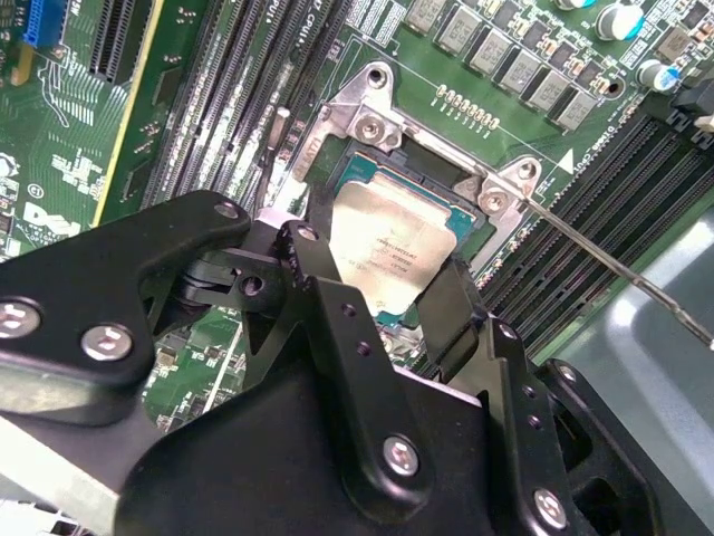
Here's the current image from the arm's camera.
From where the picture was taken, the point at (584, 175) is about six inches away.
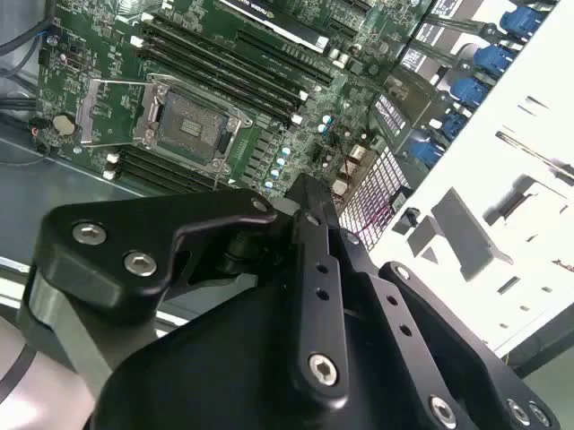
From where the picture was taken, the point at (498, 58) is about seven inches away.
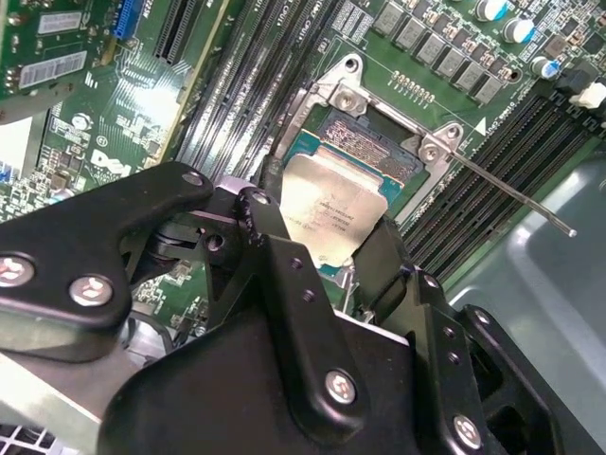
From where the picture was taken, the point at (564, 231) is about seven inches away.
